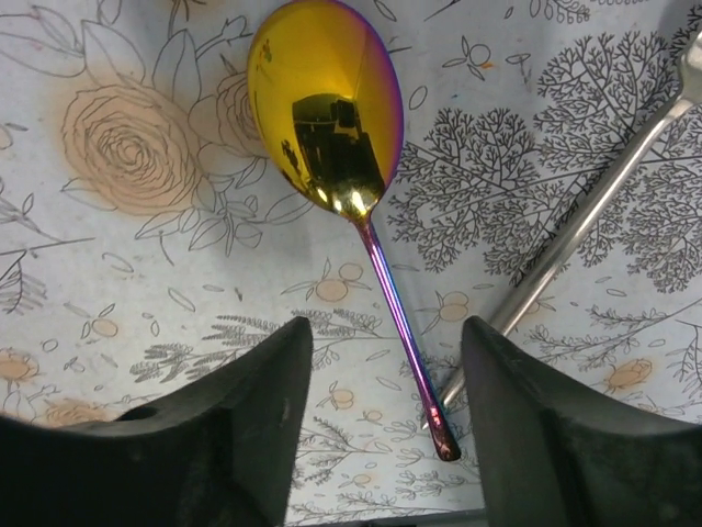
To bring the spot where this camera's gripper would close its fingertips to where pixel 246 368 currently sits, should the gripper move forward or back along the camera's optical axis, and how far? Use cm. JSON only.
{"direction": "back", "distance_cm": 4.6}

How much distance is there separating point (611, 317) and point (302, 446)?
15.3 cm

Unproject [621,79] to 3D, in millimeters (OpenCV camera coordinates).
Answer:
(77, -53, 130)

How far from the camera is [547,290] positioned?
0.175 meters

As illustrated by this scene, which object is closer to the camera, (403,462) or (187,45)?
(187,45)

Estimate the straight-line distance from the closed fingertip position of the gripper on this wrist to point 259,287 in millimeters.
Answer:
53

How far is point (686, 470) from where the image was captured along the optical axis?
40 millimetres

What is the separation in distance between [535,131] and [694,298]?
10.3 centimetres

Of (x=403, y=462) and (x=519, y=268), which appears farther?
(x=403, y=462)

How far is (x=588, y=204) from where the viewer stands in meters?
0.152

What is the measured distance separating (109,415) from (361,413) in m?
0.113

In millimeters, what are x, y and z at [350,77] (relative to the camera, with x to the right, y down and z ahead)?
(0, -47, 122)

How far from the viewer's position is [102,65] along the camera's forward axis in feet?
0.434

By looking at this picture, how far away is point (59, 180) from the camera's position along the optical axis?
0.152 metres

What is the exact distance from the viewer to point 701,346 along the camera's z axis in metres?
0.192

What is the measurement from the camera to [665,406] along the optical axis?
216mm

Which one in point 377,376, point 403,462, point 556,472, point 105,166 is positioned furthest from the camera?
point 403,462

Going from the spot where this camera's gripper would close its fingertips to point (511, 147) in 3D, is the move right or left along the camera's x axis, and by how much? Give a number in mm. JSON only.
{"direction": "right", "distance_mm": 38}

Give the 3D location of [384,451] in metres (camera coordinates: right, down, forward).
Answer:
(0.017, 0.095, 0.236)

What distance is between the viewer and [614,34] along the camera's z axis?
0.404 feet

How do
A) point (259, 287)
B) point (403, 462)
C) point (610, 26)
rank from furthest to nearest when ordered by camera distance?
point (403, 462), point (259, 287), point (610, 26)

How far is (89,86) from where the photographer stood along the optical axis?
0.444 ft

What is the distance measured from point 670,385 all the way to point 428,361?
0.117 m

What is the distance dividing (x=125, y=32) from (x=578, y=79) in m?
0.123

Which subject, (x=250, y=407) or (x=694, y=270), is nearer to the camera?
(x=250, y=407)

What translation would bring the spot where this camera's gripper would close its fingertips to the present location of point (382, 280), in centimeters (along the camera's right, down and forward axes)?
(0.0, -1.4, 1.3)

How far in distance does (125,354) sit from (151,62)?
0.385 feet
